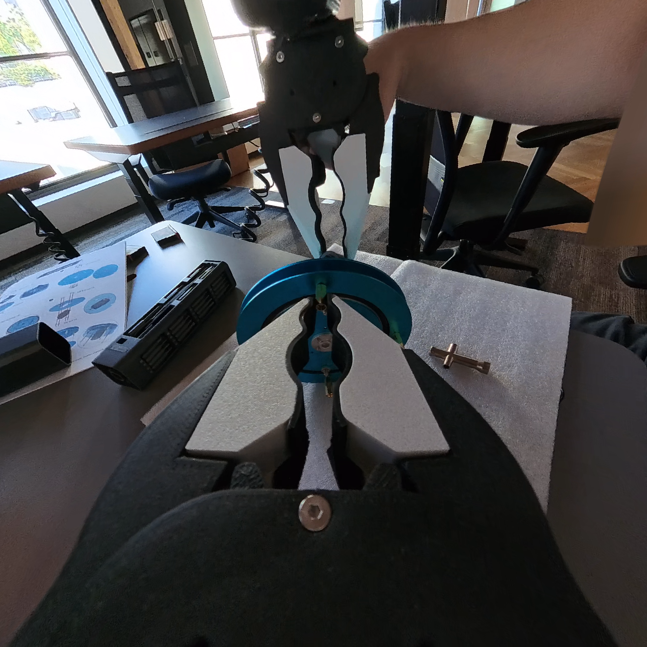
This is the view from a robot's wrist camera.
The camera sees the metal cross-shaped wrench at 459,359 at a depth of 8.8 in.
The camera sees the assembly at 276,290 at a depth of 6.1 in.
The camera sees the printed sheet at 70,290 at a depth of 15.7 in.
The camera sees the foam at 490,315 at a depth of 10.3 in.
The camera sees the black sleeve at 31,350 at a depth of 10.6 in.
